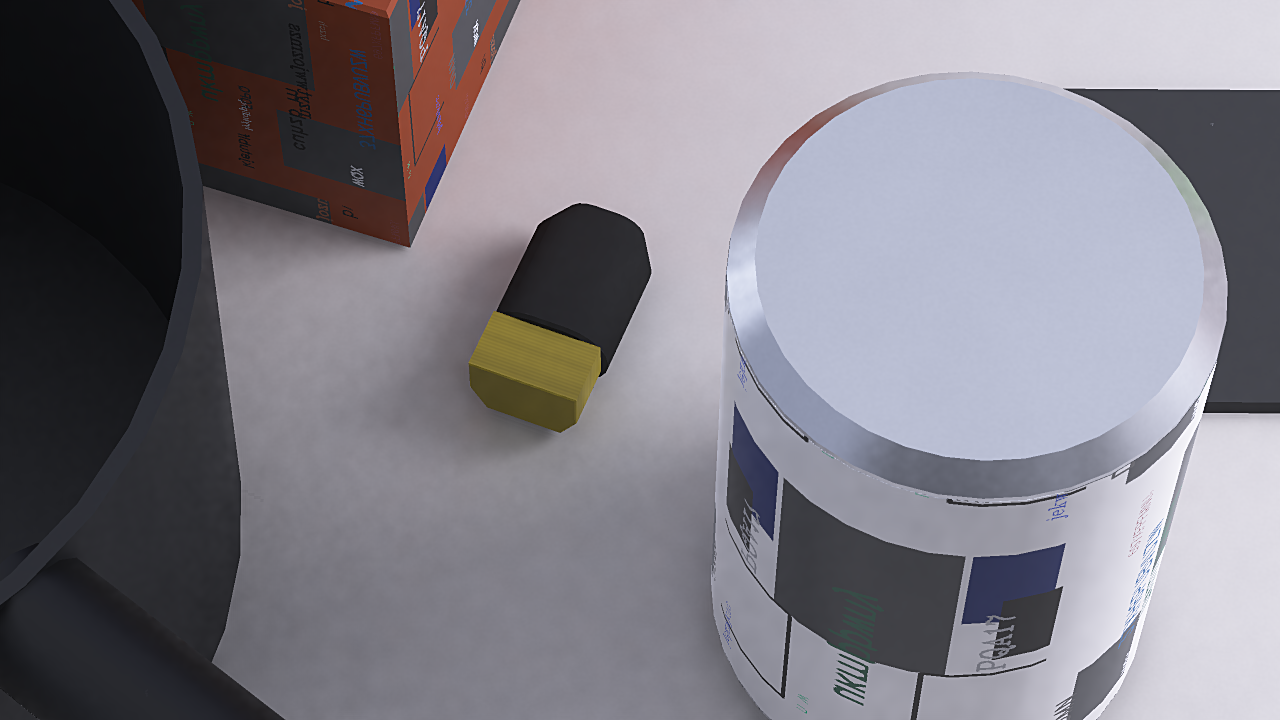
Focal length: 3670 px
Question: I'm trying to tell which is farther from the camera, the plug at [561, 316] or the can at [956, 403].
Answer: Comparing the plug at [561, 316] with the can at [956, 403], the object at greater depth is the plug.

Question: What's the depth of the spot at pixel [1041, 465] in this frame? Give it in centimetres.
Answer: The z-distance from the camera to the spot at pixel [1041, 465] is 52.3 centimeters.

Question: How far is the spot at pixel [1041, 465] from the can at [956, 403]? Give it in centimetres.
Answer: The distance from the spot at pixel [1041, 465] to the can at [956, 403] is 1.5 centimeters.

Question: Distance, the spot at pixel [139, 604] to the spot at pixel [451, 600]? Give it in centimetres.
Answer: distance from the spot at pixel [139, 604] to the spot at pixel [451, 600] is roughly 7.6 centimeters

